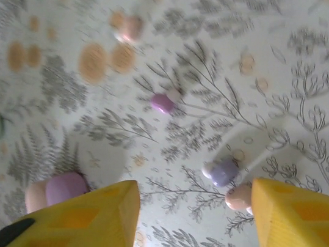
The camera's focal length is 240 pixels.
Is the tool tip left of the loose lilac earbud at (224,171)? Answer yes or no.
Yes.
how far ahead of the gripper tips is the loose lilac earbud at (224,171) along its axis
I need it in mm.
63 mm.
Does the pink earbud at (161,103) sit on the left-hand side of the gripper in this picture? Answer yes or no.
Yes.
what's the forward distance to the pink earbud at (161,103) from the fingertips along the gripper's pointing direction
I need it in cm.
10.3 cm.
